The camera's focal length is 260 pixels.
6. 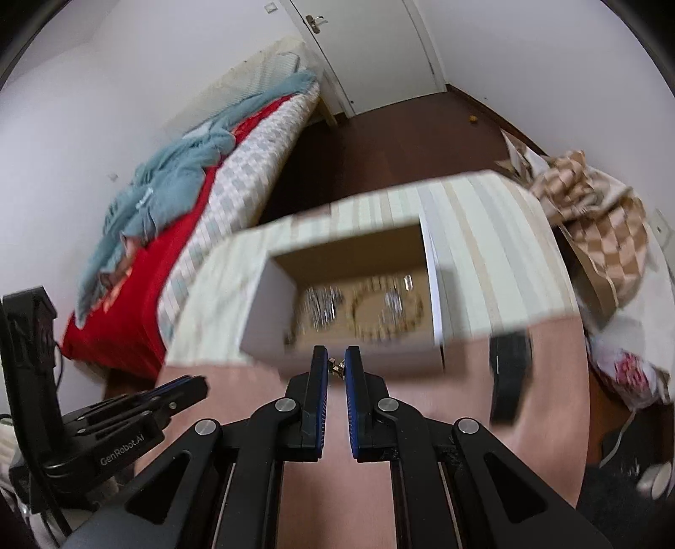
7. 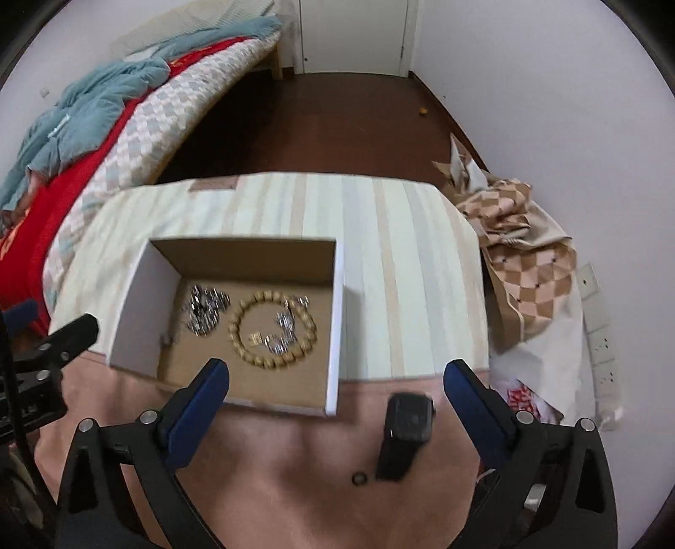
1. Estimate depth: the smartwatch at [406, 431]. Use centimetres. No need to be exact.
15 cm.
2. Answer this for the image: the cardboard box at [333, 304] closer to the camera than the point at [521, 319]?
Yes.
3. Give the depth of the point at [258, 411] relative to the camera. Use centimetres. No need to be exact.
20 cm.
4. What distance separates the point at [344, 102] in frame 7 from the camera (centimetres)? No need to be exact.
131 cm.
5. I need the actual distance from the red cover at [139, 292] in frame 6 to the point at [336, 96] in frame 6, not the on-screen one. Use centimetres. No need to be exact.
215 cm.
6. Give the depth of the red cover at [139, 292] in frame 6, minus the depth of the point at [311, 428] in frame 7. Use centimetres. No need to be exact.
28 cm.
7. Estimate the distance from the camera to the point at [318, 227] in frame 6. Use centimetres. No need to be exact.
40 cm.
